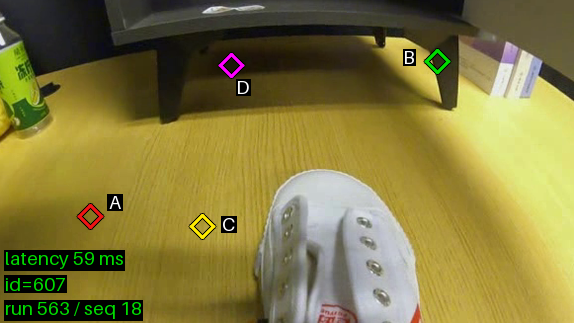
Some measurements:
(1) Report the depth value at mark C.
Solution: 8.8 in
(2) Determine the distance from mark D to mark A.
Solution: 12.5 in
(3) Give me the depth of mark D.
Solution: 17.8 in
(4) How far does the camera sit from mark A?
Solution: 9.0 in
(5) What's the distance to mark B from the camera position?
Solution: 12.7 in
